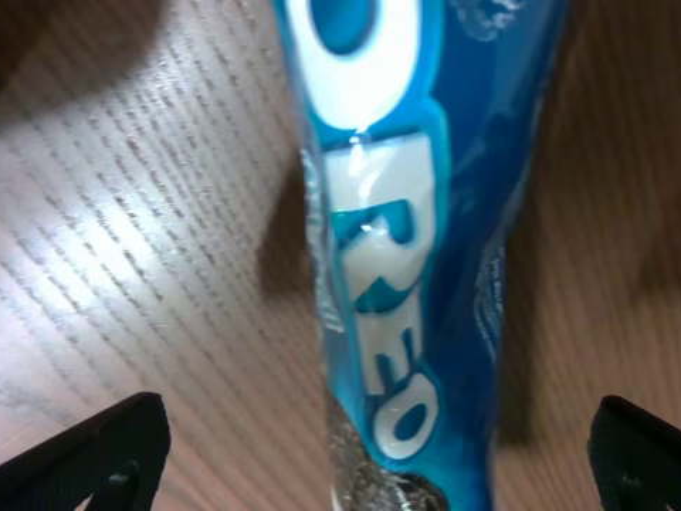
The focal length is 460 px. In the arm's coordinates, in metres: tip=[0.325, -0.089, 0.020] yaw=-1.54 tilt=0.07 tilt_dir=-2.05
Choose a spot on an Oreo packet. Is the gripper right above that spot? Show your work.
Oreo packet: pixel (417, 71)
Going straight down, the gripper lands at: (370, 419)
Error right in the picture ≈ 0.004 m
Error up in the picture ≈ 0.069 m
Picture right, in the arm's axes = (cos(yaw), sin(yaw)) = (cos(-1.54), sin(-1.54)) = (0.031, -1.000)
Picture up, in the arm's axes = (-sin(yaw), cos(yaw)) = (1.000, 0.031)
Move = error right × picture right + error up × picture up = 0.004 × (0.031, -1.000) + 0.069 × (1.000, 0.031) = (0.069, -0.002) m
New position = tip + move = (0.325, -0.089) + (0.069, -0.002) = (0.394, -0.091) m
Length of the move = √(0.069² + (-0.002)²) = 0.069 m
Lined up (within 0.02 m)? 0.069 ≥ 0.02, so no
